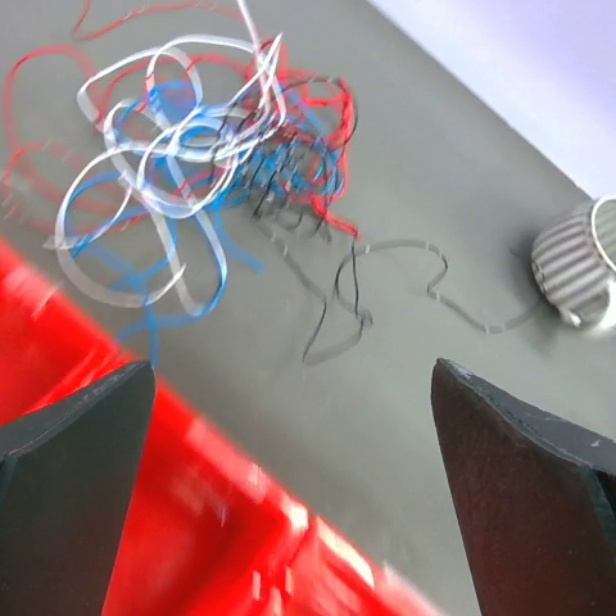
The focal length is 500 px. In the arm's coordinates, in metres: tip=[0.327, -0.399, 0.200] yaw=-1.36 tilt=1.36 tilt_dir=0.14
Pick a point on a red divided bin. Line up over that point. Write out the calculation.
Red divided bin: pixel (217, 542)
Going straight down, the gripper lands at: (225, 444)
Error right in the image ~ 0.013 m
Error up in the image ~ -0.039 m
Image right, in the arm's axes = (cos(yaw), sin(yaw)) = (cos(-1.36), sin(-1.36)) = (0.209, -0.978)
Image up, in the arm's axes = (-sin(yaw), cos(yaw)) = (0.978, 0.209)
Move = error right * image right + error up * image up = 0.013 * (0.209, -0.978) + (-0.039) * (0.978, 0.209) = (-0.035, -0.021) m
Goal = tip + move = (0.327, -0.399) + (-0.035, -0.021) = (0.292, -0.420) m
Length of the move = sqrt((-0.035)**2 + (-0.021)**2) = 0.041 m
Lined up before the move (within 0.02 m)? 0.041 >= 0.02, so no
